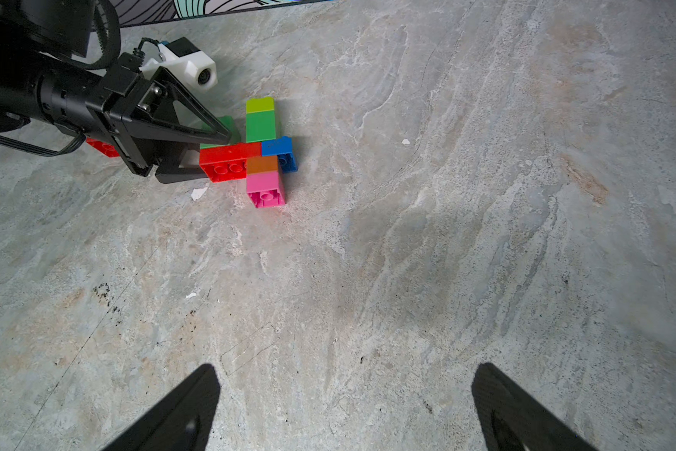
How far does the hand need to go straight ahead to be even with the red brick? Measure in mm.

218 mm

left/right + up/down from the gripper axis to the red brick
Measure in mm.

Left: 121 mm, up: 24 mm

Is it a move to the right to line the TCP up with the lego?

No

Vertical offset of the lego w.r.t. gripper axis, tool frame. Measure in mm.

Up: 35 mm

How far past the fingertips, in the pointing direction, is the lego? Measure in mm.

222 mm

